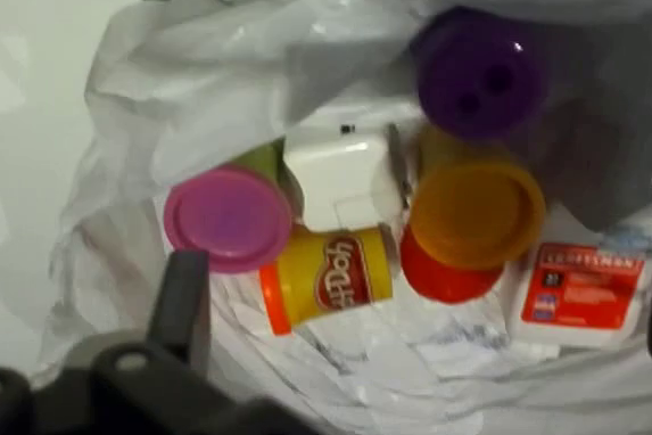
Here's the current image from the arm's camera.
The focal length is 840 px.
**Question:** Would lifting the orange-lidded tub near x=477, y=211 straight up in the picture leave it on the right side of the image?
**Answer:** yes

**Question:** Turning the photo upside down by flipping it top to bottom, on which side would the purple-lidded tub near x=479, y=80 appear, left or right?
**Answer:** right

